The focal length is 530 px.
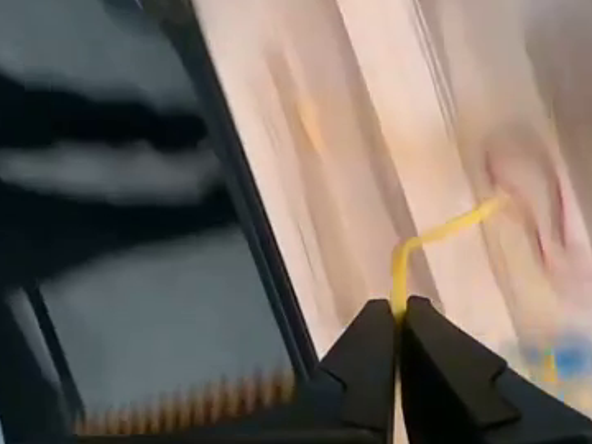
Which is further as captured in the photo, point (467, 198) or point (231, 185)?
point (231, 185)

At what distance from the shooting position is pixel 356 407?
6.3 cm

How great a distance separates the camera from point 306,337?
1.187 feet

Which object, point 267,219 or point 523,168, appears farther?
point 267,219

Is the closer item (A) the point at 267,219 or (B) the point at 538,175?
(B) the point at 538,175

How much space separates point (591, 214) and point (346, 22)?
6.99 inches

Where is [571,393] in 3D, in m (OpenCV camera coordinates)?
(0.153, 0.096, 0.280)

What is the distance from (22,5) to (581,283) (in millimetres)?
1799

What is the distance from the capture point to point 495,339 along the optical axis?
0.30 meters

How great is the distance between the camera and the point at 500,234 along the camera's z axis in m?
0.29

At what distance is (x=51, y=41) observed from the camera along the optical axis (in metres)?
1.60

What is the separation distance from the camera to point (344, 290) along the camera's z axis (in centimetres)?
34.2

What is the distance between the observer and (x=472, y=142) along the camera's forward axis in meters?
0.29

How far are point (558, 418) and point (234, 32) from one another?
0.34m

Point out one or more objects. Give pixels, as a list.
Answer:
- yellow rubber band (448, 231)

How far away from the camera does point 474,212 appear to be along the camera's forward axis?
0.29m

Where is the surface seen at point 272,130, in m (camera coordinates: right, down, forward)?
(-0.014, -0.059, 0.354)

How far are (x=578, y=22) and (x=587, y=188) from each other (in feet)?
0.28
